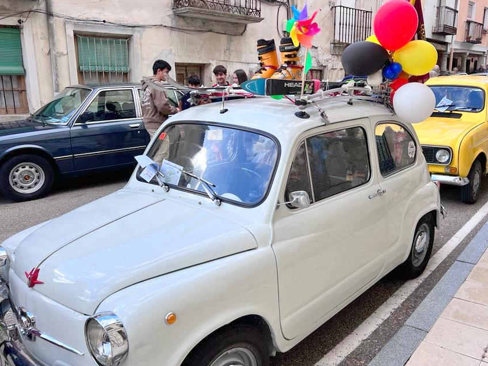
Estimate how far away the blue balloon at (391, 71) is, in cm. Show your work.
Edge pixels: (382, 71), (402, 71)
Physical size ≈ 17.7 cm
Apparent size = 402 - 382 = 20 px
Focal length ≈ 440 px
Depth = focal length × physical size / apparent size = 440 × 17.7 / 20 = 389.4 cm
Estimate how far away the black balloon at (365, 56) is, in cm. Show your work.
Edge pixels: (340, 58), (389, 58)
Physical size ≈ 40.7 cm
Apparent size = 389 - 340 = 49 px
Depth = focal length × physical size / apparent size = 440 × 40.7 / 49 = 365.5 cm
